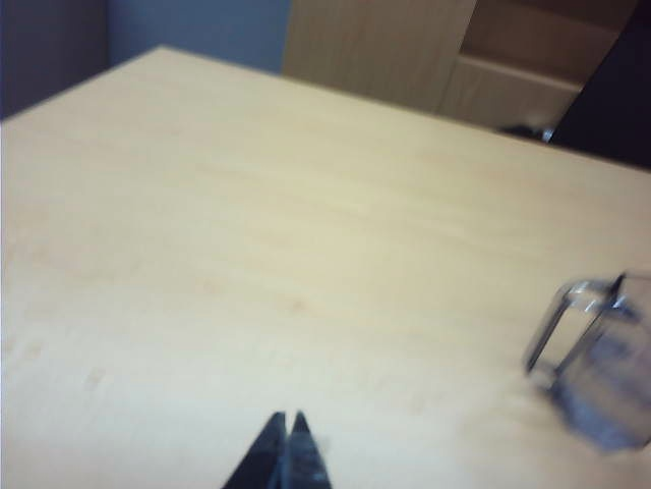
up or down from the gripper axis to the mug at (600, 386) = down
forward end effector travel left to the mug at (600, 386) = 6 in
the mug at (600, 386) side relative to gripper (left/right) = right
